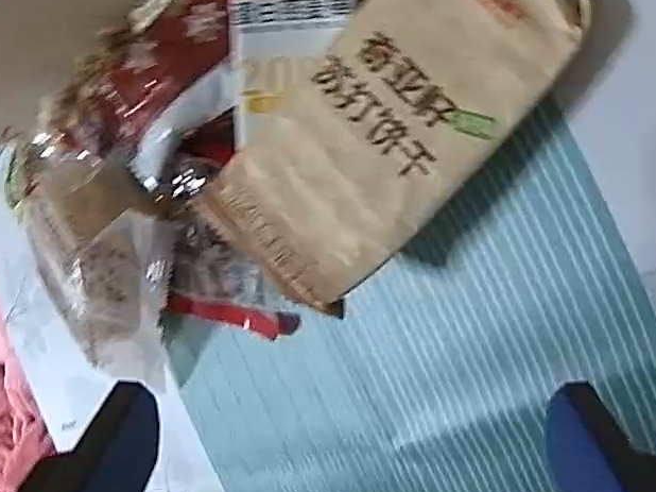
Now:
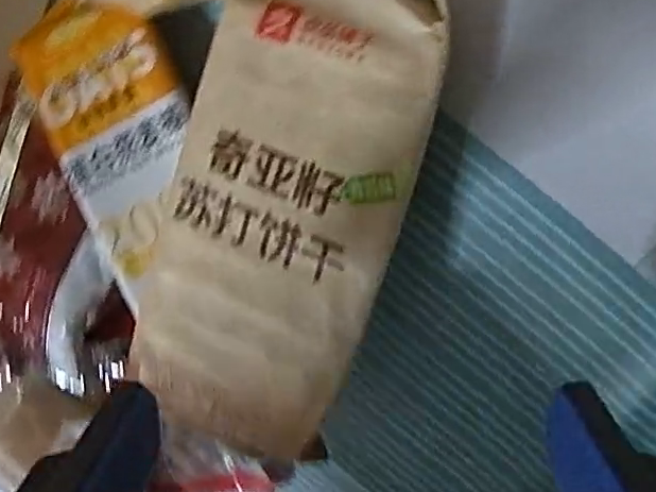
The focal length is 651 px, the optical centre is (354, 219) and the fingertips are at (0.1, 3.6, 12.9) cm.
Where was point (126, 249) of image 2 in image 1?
[256, 88]
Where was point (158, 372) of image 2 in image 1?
[240, 194]
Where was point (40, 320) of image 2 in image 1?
[148, 117]
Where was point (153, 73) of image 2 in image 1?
out of view
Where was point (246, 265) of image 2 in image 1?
[352, 139]
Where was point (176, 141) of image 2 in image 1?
[336, 23]
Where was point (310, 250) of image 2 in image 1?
[408, 150]
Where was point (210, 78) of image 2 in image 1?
out of view
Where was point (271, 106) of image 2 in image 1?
[425, 31]
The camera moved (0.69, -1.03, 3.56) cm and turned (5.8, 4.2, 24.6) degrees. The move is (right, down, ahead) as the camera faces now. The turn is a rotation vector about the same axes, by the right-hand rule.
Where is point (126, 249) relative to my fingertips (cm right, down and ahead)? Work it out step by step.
Match in image 1: (256, 88)
Lens distortion: too large to triangulate
Estimated depth ≈ 17.7 cm
Right of the camera ≈ -6.5 cm
Down from the camera ≈ 0.8 cm
From the fingertips = (right, down, depth) - fingertips = (-6.5, 0.8, 17.7) - (0.1, 3.6, 12.9) = (-6.6, -2.8, 4.8) cm
If I closed now, would that point be between the fingertips? no
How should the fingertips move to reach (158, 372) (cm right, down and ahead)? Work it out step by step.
Match in image 1: (240, 194)
Lens distortion: too large to triangulate
Estimated depth ≈ 17.0 cm
Right of the camera ≈ -5.4 cm
Down from the camera ≈ 4.2 cm
From the fingertips = (right, down, depth) - fingertips = (-5.4, 4.2, 17.0) - (0.1, 3.6, 12.9) = (-5.5, 0.6, 4.1) cm
If I closed now, would that point be between the fingertips? no
